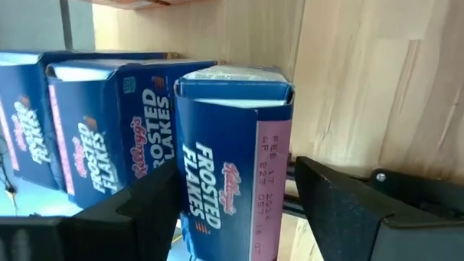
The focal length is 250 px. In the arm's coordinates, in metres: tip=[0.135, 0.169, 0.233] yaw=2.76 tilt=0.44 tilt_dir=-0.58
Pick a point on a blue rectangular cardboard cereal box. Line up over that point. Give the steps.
Blue rectangular cardboard cereal box: pixel (17, 66)
Spot straight below the gripper: (243, 168)
Gap right in the image ≈ -0.096 m
Gap up in the image ≈ 0.044 m
Image right, in the arm's axes = (cos(yaw), sin(yaw)) = (cos(2.76), sin(2.76)) = (-0.928, 0.372)
Image up, in the arm's axes = (-sin(yaw), cos(yaw)) = (-0.372, -0.928)
Move = gap right * image right + gap up * image up = -0.096 * (-0.928, 0.372) + 0.044 * (-0.372, -0.928) = (0.073, -0.077) m
Target = tip + move = (0.135, 0.169) + (0.073, -0.077) = (0.208, 0.092) m
Length of the move = sqrt(0.073^2 + (-0.077)^2) = 0.106 m
Lined up to begin with (within 0.02 m)? 0.106 >= 0.02, so no
